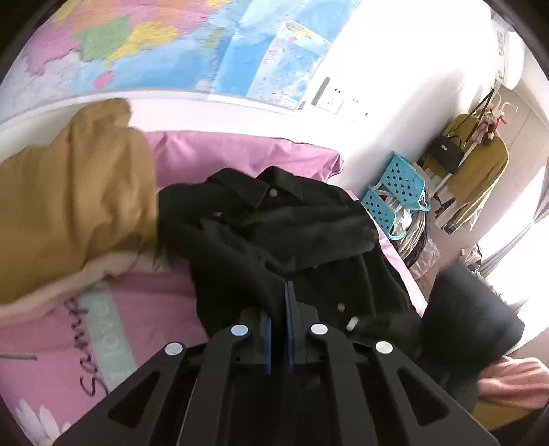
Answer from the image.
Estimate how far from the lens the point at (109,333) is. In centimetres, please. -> 15.6 cm
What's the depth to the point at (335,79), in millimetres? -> 409 mm
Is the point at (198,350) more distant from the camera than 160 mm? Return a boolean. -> false
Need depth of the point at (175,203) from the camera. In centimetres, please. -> 27.1 cm
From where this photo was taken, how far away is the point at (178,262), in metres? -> 0.248 m
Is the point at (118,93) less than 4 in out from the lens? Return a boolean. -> false
